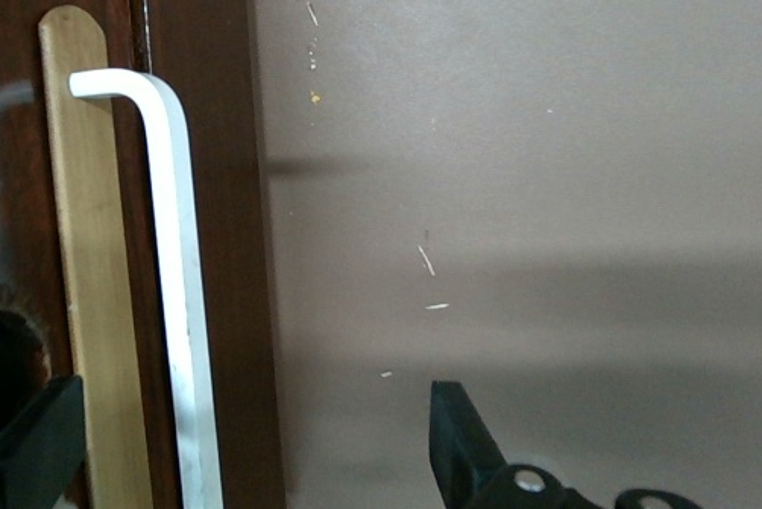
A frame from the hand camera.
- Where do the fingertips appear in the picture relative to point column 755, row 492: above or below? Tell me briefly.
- In the picture, the fingertips are above point column 755, row 492.
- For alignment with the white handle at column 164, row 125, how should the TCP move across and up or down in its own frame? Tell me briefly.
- It's 2.6 centimetres to the left and 7.5 centimetres up.
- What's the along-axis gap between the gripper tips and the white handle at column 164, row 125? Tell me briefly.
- I'd say 0.6 centimetres.
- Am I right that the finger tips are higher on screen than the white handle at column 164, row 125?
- No.
